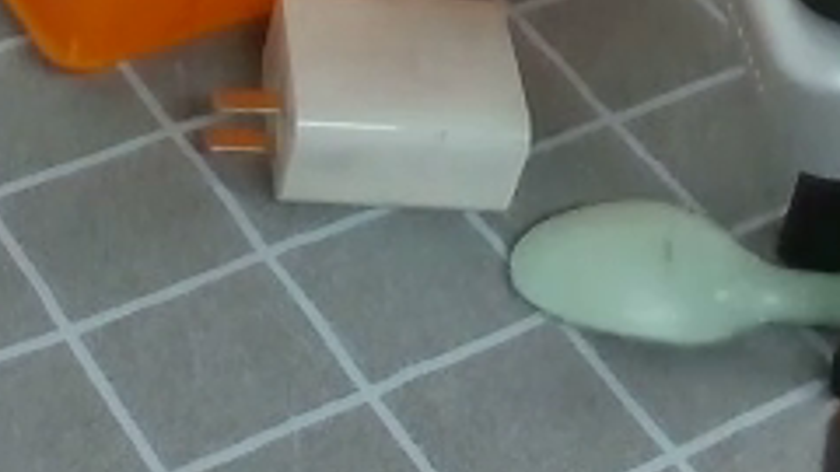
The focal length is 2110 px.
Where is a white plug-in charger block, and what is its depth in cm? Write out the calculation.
Location: (393, 103)
Endpoints: (235, 91), (525, 107)
Apparent size = sqrt((525 - 235)^2 + (107 - 91)^2) = 290 px
Real size ≈ 6.7 cm
Depth = focal length * real size / apparent size = 2110 * 6.7 / 290 = 48.7 cm
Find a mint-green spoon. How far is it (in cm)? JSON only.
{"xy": [628, 267], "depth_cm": 46.7}
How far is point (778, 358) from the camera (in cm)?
45.8
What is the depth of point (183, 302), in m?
0.451
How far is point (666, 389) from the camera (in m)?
0.448
